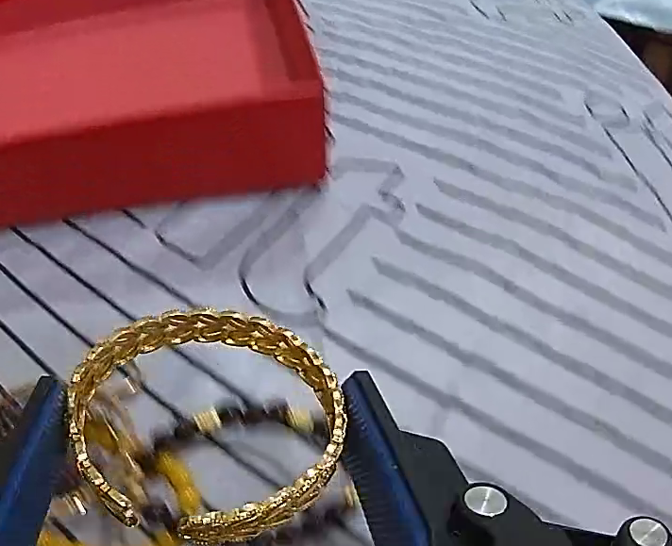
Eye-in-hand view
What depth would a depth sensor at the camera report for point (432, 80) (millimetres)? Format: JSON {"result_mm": 317}
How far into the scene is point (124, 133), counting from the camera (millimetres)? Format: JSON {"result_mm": 214}
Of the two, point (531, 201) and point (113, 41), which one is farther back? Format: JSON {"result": "point (113, 41)"}
